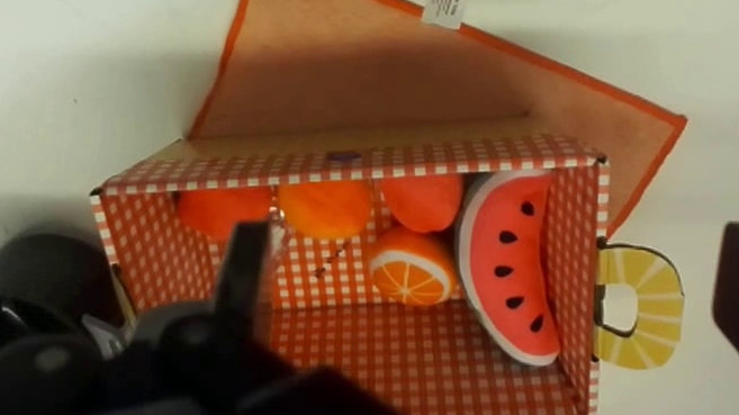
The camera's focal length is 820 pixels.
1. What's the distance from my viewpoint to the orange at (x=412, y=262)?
approx. 19.8 inches
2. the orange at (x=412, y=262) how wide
approx. 2.2 inches
